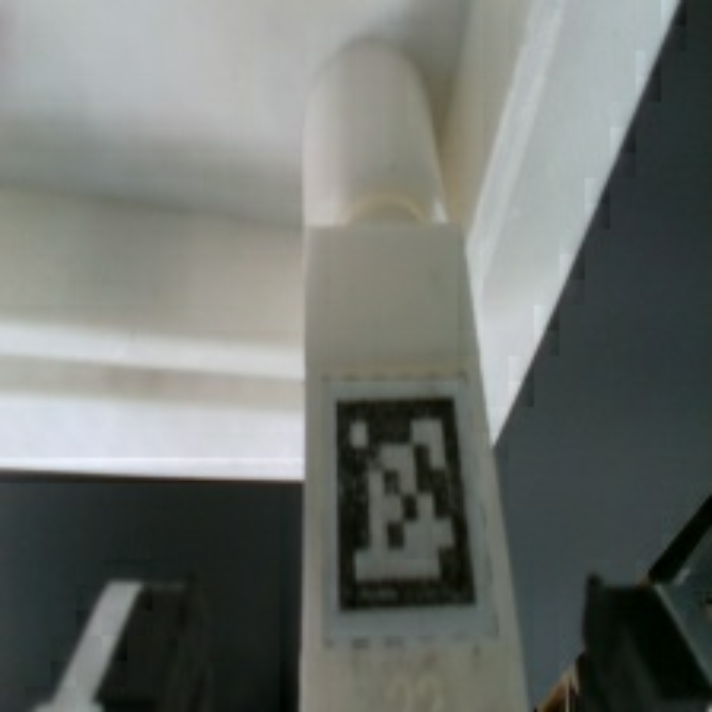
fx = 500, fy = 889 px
Operator: Say the depth of the surface at x=138, y=144.
Robot: 127 millimeters
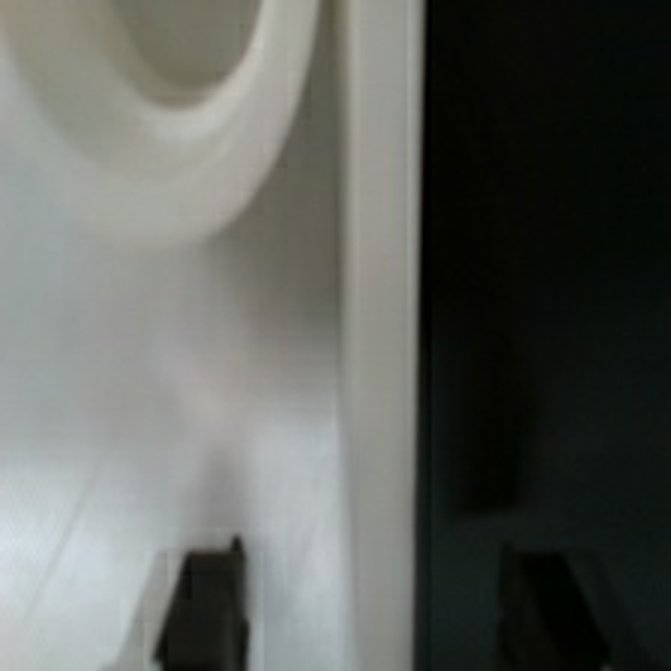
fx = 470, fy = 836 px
Operator: Say the depth of the surface at x=172, y=525.
Robot: 117 millimeters
